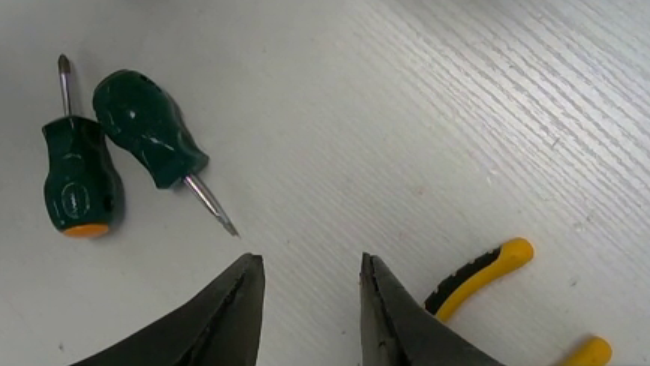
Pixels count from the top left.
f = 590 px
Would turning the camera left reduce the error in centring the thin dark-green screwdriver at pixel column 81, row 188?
yes
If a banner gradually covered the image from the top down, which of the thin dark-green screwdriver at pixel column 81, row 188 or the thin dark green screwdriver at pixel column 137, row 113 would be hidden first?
the thin dark green screwdriver
